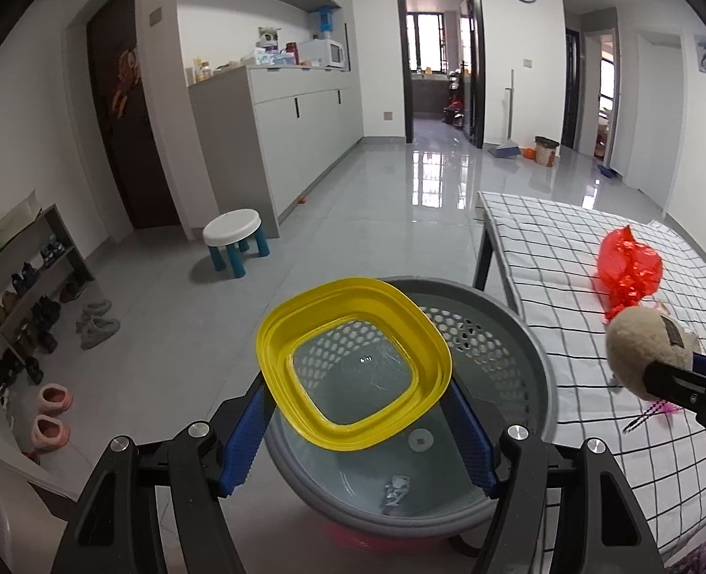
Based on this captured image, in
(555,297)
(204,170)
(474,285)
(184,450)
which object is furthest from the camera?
(204,170)

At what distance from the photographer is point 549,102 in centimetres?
204.4

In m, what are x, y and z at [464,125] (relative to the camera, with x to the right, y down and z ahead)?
(1.498, -2.217, 3.352)

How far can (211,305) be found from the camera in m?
1.057

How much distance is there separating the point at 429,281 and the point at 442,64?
178.32 inches

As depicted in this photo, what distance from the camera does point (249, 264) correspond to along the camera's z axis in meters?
1.251

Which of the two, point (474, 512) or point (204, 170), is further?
point (204, 170)

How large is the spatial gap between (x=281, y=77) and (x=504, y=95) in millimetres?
2293

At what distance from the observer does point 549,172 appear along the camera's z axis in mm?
2160

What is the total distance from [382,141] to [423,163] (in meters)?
0.900

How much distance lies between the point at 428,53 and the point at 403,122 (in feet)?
5.856

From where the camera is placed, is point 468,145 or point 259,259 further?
point 468,145

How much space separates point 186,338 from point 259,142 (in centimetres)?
84.9

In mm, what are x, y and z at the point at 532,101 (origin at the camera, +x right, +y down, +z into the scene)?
(1800, -1904, 2103)

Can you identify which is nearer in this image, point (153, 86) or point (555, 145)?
point (153, 86)

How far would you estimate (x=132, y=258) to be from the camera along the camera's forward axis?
1.481 metres

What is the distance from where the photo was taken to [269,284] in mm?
1123

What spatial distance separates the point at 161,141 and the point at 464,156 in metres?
2.444

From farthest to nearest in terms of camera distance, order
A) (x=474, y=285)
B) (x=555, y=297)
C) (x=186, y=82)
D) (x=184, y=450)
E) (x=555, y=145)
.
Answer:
(x=555, y=145) → (x=186, y=82) → (x=474, y=285) → (x=555, y=297) → (x=184, y=450)

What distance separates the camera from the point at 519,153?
2449 mm

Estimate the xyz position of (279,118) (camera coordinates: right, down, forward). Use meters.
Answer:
(-0.360, -0.817, 1.217)

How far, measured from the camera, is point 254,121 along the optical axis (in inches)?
40.83

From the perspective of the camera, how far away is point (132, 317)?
104.2cm
